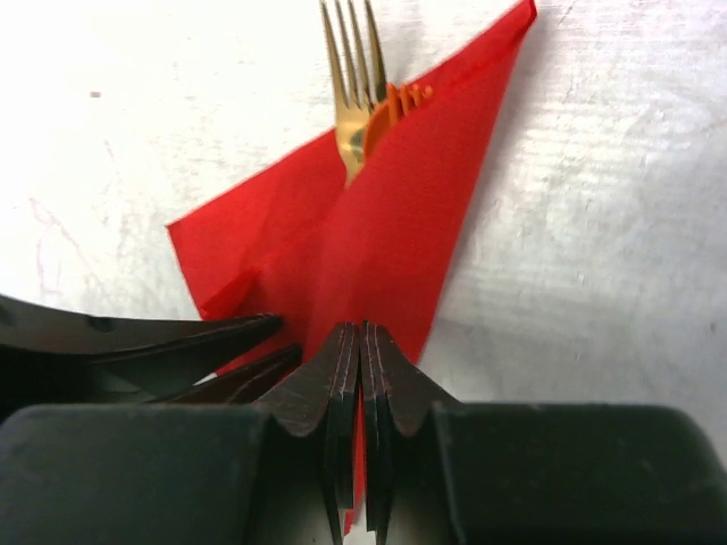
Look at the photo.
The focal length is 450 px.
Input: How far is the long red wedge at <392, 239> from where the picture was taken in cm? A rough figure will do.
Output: Maybe 16 cm.
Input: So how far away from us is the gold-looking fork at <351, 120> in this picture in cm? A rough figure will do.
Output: Its depth is about 17 cm.
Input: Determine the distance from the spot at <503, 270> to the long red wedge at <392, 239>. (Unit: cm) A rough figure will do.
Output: roughly 4 cm
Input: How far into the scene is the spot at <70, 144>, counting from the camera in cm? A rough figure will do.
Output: Somewhere near 29 cm.
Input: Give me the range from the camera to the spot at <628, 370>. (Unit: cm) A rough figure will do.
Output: Its depth is about 14 cm.
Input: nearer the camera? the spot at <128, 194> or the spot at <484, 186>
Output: It looks like the spot at <484, 186> is nearer.
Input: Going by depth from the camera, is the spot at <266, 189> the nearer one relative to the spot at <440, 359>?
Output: No.
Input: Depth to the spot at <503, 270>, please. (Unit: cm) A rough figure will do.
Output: Approximately 15 cm.
